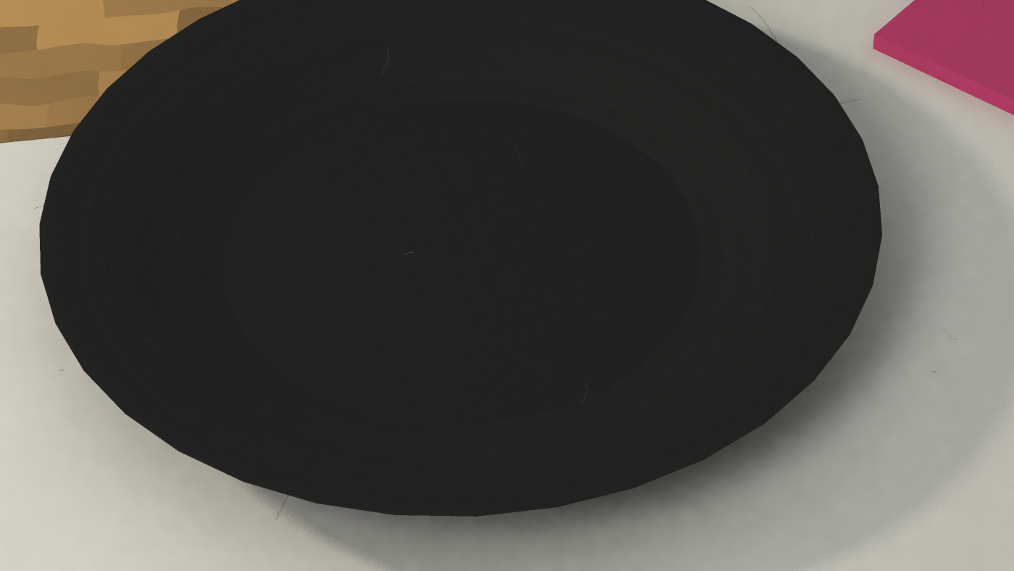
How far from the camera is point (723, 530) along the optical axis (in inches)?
34.41

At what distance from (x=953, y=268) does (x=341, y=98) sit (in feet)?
0.716

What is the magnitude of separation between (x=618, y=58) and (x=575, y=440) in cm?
18.1

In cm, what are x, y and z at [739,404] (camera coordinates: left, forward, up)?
(-7.0, 88.3, -3.6)

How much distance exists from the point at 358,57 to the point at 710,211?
5.57 inches

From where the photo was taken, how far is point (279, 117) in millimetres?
1005

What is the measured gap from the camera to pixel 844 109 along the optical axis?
3.328 feet

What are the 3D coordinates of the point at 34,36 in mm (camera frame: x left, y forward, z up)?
(169, 1053, 89)

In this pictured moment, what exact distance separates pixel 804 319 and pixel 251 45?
0.229m

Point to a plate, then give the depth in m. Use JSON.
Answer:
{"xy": [459, 245], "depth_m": 0.961}

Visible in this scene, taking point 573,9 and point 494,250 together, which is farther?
point 573,9

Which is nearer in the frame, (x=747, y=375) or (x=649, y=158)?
(x=747, y=375)

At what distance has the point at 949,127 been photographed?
1007mm

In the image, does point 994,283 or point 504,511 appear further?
point 994,283

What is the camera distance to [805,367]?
889 millimetres

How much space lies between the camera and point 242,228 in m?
0.970

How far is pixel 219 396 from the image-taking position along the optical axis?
0.901 meters

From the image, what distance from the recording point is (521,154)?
99.4 centimetres
